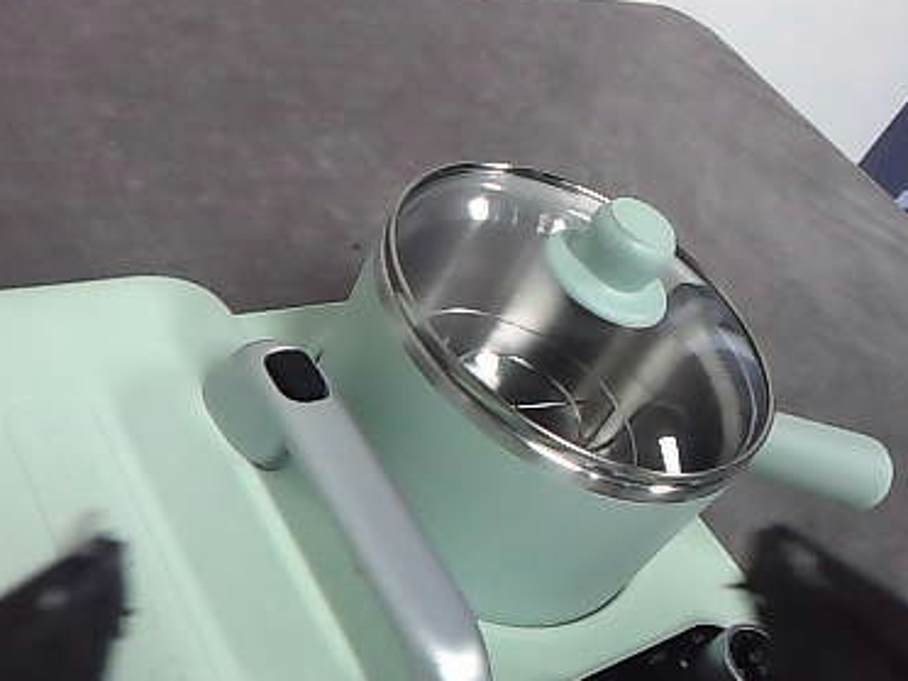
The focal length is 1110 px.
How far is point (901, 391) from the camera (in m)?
0.758
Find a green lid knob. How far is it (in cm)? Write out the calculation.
Pixel: (608, 262)
Edges: (592, 217), (656, 322)
Size in the image = √((656 - 592)² + (322 - 217)²) = 123 px
Physical size ≈ 4.2 cm
Distance from the camera = focal length · physical size / size in the image = 1110 · 4.2 / 123 = 37.9 cm
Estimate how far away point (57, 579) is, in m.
0.107
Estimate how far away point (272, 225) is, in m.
0.597
